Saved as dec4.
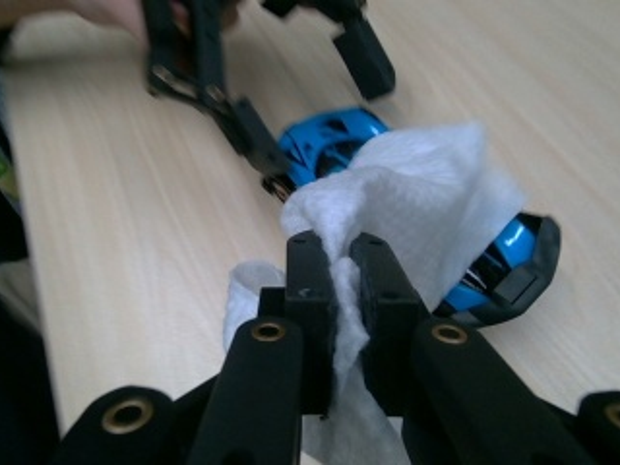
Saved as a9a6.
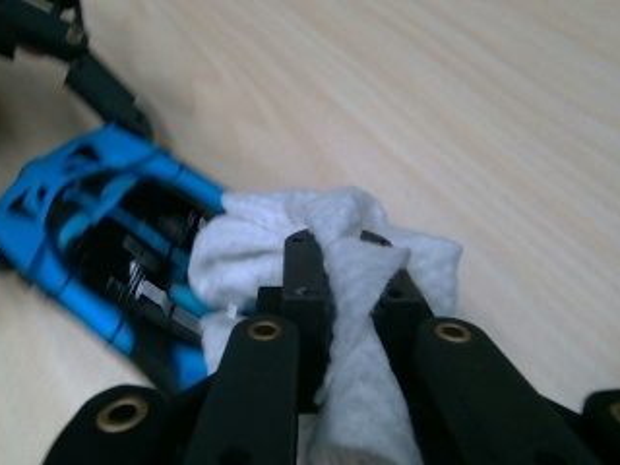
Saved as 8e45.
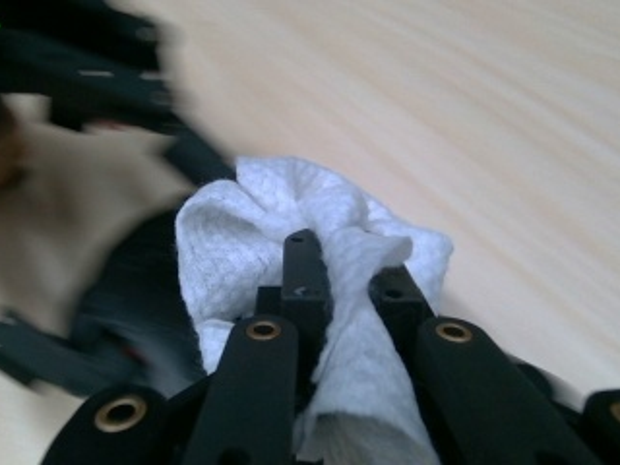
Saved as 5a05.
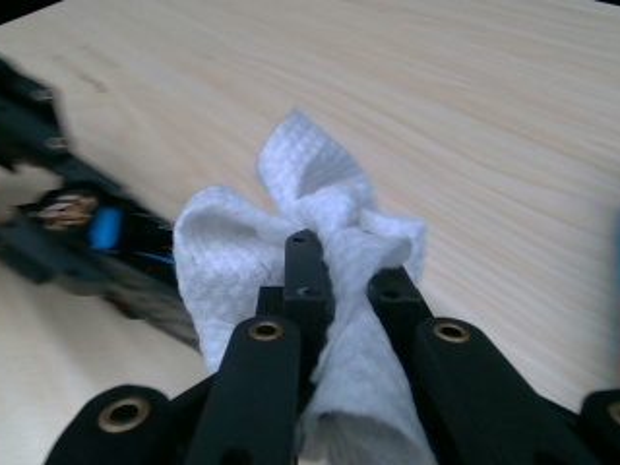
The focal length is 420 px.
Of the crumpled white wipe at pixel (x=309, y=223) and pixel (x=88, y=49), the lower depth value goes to the crumpled white wipe at pixel (x=309, y=223).
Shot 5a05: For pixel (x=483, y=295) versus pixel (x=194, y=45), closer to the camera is pixel (x=483, y=295).
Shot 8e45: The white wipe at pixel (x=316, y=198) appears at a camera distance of 0.096 metres.
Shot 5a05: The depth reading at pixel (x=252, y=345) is 0.064 metres.
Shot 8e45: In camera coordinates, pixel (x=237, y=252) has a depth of 0.088 metres.
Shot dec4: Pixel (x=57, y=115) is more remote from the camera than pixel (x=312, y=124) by 0.043 metres.
